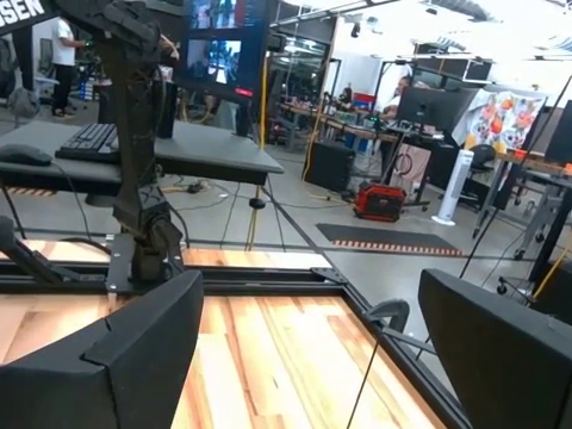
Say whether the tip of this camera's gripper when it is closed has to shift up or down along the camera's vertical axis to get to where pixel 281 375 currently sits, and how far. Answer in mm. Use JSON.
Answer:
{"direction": "down", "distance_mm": 201}

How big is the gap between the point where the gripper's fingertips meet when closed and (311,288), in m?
0.655

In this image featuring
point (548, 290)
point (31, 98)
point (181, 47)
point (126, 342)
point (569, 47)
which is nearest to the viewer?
point (126, 342)

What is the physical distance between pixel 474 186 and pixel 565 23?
85.97 inches

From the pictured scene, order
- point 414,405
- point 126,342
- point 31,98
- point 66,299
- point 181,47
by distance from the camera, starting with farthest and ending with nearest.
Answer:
point 31,98, point 181,47, point 66,299, point 414,405, point 126,342

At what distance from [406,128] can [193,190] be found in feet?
8.815

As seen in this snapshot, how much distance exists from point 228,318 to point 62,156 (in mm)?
731

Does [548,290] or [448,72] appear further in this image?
[448,72]

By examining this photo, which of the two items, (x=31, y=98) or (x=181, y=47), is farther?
(x=31, y=98)

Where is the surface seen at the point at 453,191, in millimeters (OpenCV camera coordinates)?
(1974, -273, 4583)

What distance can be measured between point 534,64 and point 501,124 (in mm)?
844

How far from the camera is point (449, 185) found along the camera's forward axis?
4601mm

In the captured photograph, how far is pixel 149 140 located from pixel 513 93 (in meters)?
5.552

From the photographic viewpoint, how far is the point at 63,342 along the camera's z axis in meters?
0.064

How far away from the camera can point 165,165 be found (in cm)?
101.7

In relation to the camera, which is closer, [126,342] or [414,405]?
[126,342]

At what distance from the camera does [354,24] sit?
522.0cm

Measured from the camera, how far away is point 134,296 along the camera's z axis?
2.029 feet

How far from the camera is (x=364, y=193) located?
4.213 meters

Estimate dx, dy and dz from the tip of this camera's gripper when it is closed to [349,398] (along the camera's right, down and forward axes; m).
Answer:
(0.076, 0.226, 0.404)

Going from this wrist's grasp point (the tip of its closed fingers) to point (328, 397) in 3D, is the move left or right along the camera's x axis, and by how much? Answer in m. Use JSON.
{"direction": "right", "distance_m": 0.047}

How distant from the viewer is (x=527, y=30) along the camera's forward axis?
4858mm

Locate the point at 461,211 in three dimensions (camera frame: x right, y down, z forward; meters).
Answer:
(2.358, -0.038, 5.212)

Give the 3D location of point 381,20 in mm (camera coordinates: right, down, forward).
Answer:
(1287, -2596, 5202)

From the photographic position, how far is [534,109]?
486.5cm

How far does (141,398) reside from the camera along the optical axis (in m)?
0.069

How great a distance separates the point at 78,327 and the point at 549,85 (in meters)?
6.050
